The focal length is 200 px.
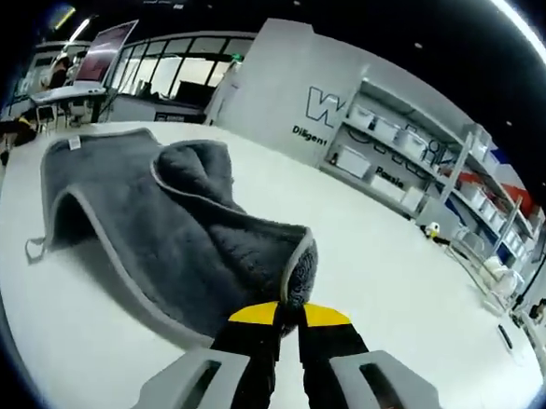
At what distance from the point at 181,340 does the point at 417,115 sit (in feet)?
8.79

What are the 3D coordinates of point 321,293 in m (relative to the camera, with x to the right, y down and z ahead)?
(0.056, 0.104, 0.208)

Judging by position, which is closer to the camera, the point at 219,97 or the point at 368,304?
the point at 368,304

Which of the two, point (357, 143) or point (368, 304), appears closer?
point (368, 304)

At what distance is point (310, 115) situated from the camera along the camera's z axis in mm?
2526

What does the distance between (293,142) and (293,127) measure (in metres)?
0.22

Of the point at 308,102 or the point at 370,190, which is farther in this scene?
the point at 308,102

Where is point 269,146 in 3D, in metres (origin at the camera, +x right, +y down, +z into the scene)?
(-0.060, -0.848, 2.810)

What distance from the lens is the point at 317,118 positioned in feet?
8.24

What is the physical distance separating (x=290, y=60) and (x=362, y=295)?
3.05m

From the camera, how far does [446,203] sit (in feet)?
7.15

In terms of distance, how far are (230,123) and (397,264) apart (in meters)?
2.92

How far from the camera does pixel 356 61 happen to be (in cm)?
210.1

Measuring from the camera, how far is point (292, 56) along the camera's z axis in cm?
227.6

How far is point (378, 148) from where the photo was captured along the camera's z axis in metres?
2.35

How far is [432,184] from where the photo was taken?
7.008 feet

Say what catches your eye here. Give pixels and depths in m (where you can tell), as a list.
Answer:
- white table (377, 261): 0.338 m
- grey towel (153, 219)

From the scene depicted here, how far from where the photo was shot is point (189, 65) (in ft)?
10.95
